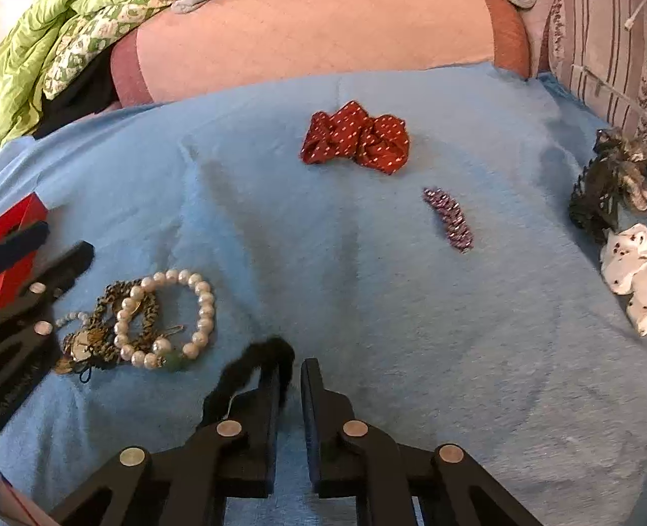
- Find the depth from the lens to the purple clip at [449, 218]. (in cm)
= 19.8
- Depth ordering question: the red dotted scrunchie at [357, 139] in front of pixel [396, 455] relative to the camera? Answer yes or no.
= No.
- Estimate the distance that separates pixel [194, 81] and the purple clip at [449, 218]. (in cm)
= 48.2
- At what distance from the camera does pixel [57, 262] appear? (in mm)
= 115
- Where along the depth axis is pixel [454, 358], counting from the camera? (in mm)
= 146
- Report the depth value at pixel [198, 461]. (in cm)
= 5.7
